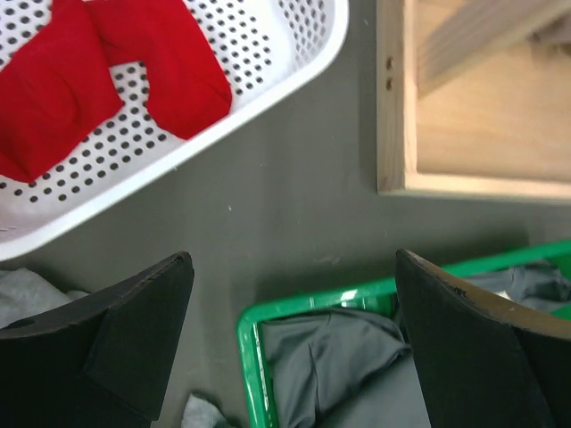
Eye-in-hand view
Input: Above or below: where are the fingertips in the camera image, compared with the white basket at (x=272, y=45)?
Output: below
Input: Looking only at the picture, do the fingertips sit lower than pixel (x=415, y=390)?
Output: no
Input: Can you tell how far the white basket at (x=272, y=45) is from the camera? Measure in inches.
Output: 13.4
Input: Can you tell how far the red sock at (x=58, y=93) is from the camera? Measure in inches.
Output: 10.5
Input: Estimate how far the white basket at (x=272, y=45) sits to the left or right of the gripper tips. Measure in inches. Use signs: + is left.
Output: 0.8
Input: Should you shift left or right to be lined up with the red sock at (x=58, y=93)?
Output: left
